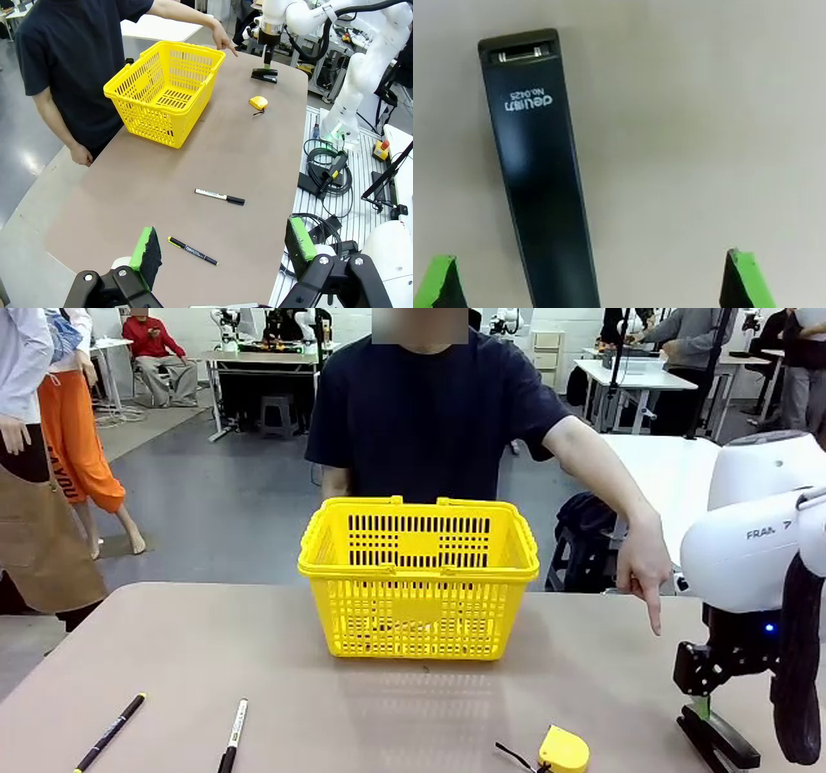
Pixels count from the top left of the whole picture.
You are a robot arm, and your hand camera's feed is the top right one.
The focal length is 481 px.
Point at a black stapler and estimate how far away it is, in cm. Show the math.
Position in the image: (540, 173)
Opposite edges: (505, 186), (579, 174)
Size in the image = √((579 - 505)² + (186 - 174)²) = 75 px
True size ≈ 2.7 cm
Depth = focal length × true size / size in the image = 481 × 2.7 / 75 = 17.3 cm
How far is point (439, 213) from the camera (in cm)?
21.8
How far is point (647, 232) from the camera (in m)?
0.24
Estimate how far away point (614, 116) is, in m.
0.21
